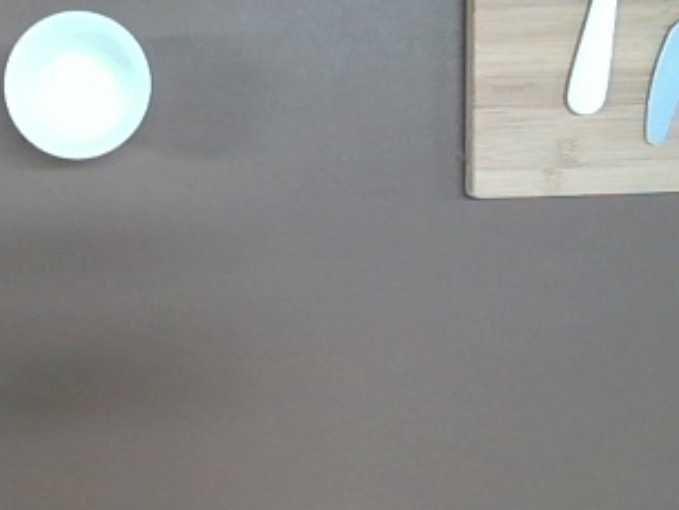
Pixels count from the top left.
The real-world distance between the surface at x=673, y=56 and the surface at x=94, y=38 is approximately 13 inches.
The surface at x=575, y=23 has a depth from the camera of 21 inches.
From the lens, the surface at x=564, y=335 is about 23 inches away.
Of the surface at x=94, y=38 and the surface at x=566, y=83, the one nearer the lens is the surface at x=94, y=38.
